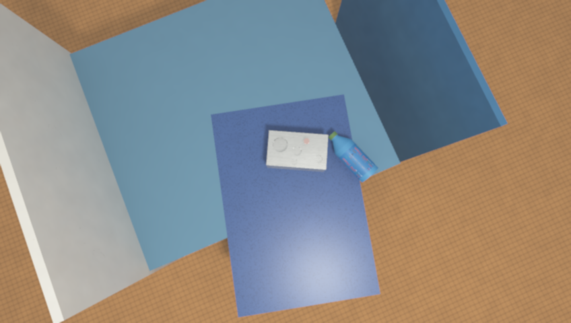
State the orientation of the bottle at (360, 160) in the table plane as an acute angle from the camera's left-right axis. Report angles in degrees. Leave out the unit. 48
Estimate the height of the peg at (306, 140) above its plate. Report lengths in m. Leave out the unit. 0.008
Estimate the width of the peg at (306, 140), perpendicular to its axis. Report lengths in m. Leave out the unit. 0.017
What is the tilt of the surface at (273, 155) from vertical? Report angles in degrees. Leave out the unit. 90
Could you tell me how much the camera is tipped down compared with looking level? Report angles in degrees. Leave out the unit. 83
